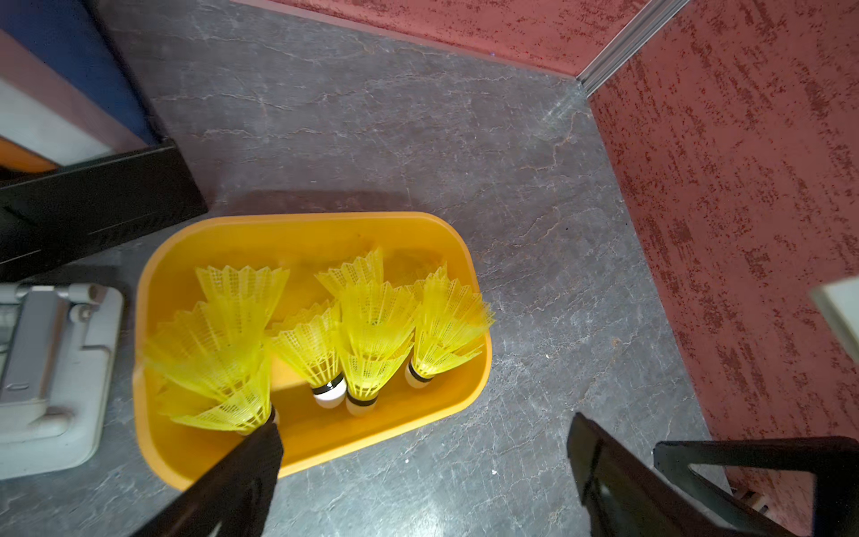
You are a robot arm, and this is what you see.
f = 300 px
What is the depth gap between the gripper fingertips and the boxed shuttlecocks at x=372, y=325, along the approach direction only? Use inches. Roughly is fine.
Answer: Looks like 5 in.
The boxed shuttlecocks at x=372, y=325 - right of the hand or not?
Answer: no
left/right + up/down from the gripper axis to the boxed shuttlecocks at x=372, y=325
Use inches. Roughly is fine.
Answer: Shift 2 in to the left and 2 in down.
